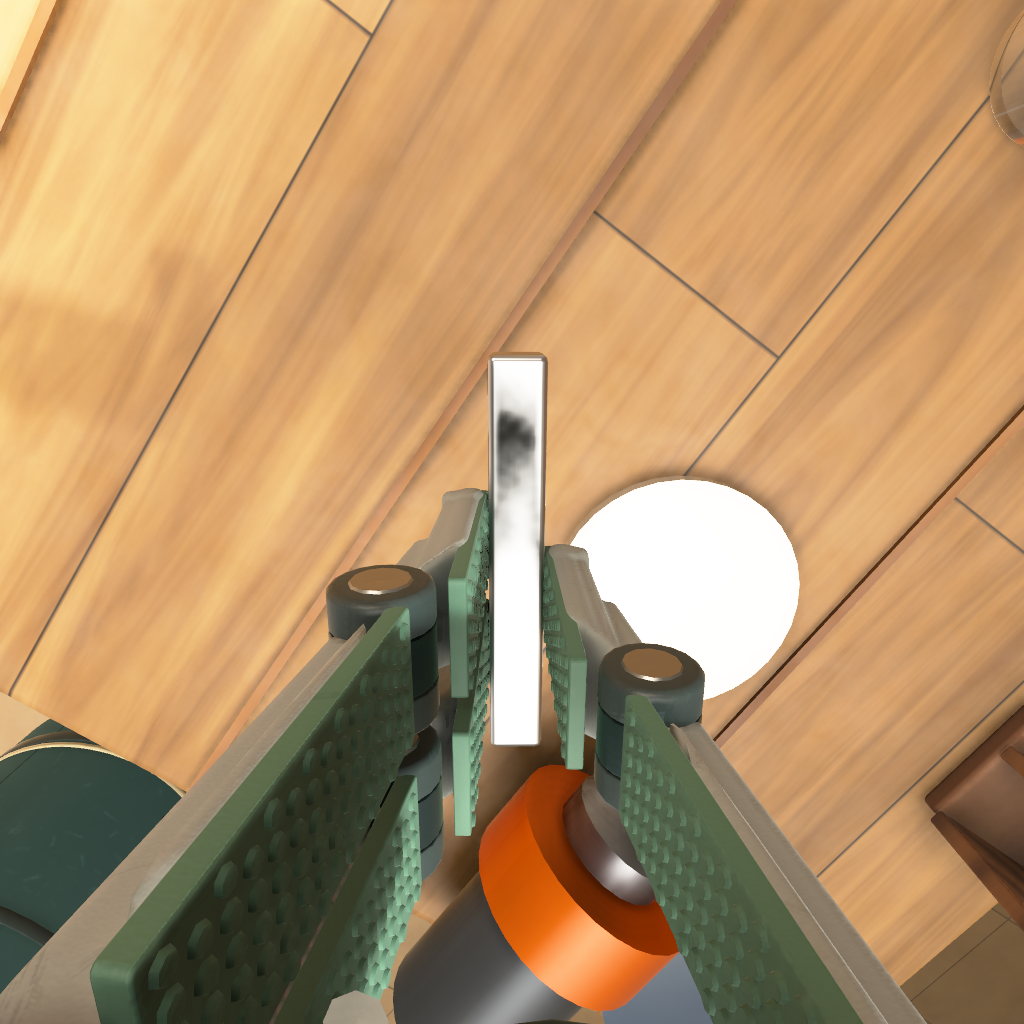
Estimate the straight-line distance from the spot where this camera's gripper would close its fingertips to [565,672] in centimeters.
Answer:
4.2

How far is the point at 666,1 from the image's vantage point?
303 mm

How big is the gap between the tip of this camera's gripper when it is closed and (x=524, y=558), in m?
0.018

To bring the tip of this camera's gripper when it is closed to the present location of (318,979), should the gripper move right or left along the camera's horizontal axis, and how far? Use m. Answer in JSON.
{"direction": "left", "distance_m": 0.026}

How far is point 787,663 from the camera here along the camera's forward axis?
39.8 centimetres

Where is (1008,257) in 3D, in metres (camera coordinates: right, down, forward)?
(0.259, -0.133, 0.335)

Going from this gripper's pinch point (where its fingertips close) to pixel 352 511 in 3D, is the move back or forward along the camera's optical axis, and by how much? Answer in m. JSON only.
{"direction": "forward", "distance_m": 0.201}

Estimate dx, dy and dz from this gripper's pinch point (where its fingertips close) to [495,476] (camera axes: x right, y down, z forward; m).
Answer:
(-0.006, -0.038, 0.002)

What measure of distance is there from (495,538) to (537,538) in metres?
0.012

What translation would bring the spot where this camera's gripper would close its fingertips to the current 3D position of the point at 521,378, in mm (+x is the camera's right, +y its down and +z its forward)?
(1, -64, -5)

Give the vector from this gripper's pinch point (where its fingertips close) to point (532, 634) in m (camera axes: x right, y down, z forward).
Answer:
(0.005, 0.008, 0.016)

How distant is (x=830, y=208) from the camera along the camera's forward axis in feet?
1.078

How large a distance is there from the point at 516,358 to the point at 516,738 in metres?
0.115

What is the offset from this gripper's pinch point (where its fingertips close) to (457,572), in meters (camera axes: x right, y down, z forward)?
(-0.012, -0.017, -0.049)

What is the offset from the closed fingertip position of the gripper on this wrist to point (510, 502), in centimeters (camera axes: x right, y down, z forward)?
(-0.2, -3.1, 0.4)

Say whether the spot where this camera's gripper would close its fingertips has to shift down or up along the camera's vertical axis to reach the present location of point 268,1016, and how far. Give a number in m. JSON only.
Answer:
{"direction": "down", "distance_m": 0.025}

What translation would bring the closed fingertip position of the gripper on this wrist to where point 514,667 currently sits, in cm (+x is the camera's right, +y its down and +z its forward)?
(0.0, 1.8, 1.9)

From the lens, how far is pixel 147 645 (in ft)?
1.311

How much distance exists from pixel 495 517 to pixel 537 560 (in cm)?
1.8

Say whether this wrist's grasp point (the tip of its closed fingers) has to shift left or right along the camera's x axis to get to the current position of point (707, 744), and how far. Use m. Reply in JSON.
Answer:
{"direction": "right", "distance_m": 0.032}
